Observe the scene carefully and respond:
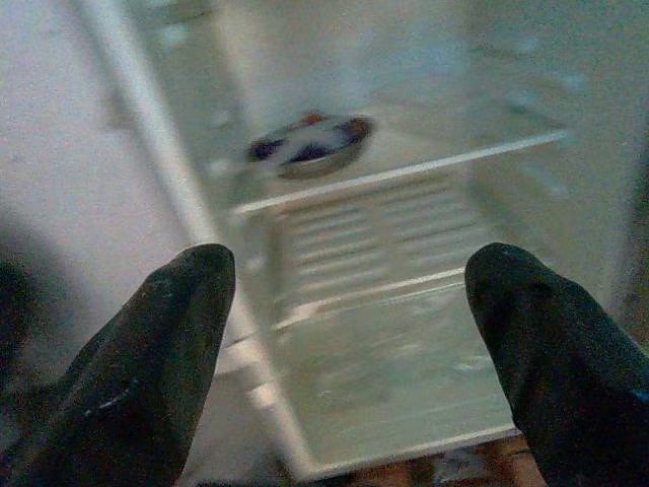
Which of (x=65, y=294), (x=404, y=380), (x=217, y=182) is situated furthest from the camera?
(x=65, y=294)

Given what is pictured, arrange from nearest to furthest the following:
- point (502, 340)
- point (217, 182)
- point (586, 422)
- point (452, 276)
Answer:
point (586, 422), point (502, 340), point (217, 182), point (452, 276)

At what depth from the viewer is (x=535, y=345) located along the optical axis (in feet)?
0.238

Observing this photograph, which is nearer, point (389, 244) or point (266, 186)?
point (266, 186)

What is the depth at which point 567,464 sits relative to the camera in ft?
0.216

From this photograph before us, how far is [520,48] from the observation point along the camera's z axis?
0.479 meters

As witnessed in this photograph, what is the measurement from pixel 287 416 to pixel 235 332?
174 mm

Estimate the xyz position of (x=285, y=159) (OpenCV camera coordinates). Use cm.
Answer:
(-4.5, -9.6, 47.2)

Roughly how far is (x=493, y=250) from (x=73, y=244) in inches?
37.54

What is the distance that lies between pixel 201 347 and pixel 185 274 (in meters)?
0.014

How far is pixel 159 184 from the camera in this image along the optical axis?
339mm

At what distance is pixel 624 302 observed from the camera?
0.417m

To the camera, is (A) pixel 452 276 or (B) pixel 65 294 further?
(B) pixel 65 294

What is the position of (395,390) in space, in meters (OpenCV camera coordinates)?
(0.120, 0.245, 0.686)

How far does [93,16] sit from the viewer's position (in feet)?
0.876

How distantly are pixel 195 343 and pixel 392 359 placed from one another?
2.013 ft

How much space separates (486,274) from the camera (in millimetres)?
92

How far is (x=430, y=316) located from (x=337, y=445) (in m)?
0.258

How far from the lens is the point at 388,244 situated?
23.57 inches

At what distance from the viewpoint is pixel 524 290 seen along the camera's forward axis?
77 millimetres

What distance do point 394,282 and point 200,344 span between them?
0.476m

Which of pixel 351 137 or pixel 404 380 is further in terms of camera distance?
pixel 404 380

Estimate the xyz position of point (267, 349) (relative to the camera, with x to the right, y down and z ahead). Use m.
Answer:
(-0.069, 0.127, 0.495)
